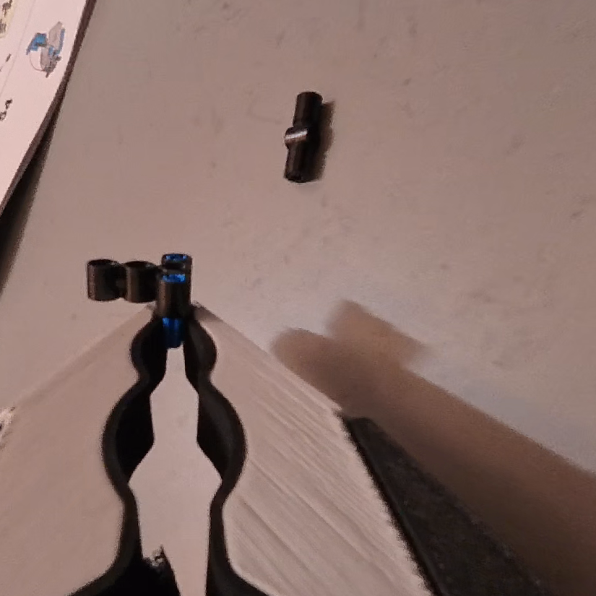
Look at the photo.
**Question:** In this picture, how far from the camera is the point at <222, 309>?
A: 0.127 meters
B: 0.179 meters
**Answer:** B: 0.179 meters

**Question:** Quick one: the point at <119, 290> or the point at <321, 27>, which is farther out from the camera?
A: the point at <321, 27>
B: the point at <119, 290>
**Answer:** A: the point at <321, 27>

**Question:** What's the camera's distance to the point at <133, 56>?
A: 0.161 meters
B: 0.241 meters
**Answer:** B: 0.241 meters

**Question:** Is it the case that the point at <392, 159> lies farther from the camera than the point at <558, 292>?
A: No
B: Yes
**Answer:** B: Yes

